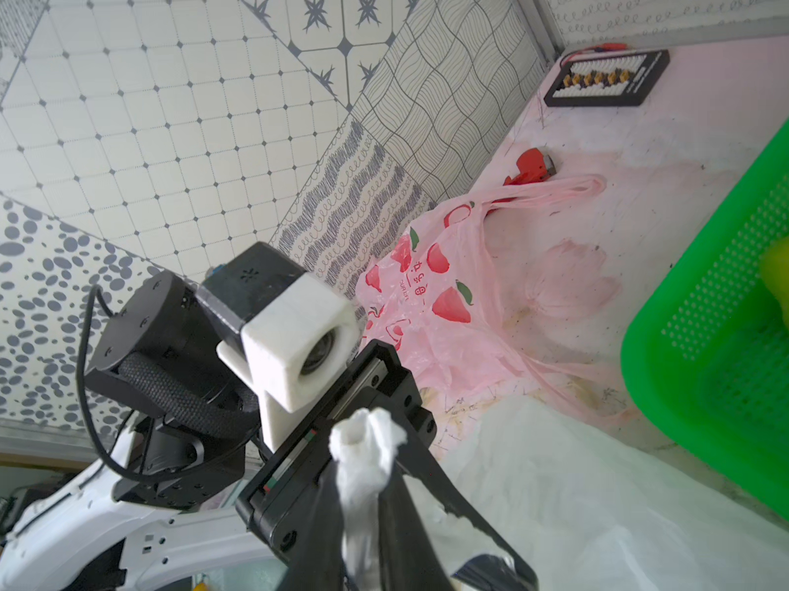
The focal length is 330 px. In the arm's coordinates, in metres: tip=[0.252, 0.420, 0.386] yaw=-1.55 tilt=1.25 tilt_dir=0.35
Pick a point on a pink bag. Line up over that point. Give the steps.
Pink bag: at (427, 292)
Going straight down, the gripper lands at: (634, 538)
Offset right in the picture ≈ -0.112 m
Offset up in the picture ≈ 0.258 m
Picture right, in the arm's axes = (cos(yaw), sin(yaw)) = (cos(-1.55), sin(-1.55)) = (0.021, -1.000)
Picture up, in the arm's axes = (-sin(yaw), cos(yaw)) = (1.000, 0.021)
Move = offset right · picture right + offset up · picture up = -0.112 · (0.021, -1.000) + 0.258 · (1.000, 0.021) = (0.256, 0.117) m
New position = tip + move = (0.252, 0.420) + (0.256, 0.117) = (0.508, 0.537) m
Length of the move = √(0.256² + 0.117²) = 0.281 m
Lined up before moving (within 0.02 m)? 0.281 ≥ 0.02, so no
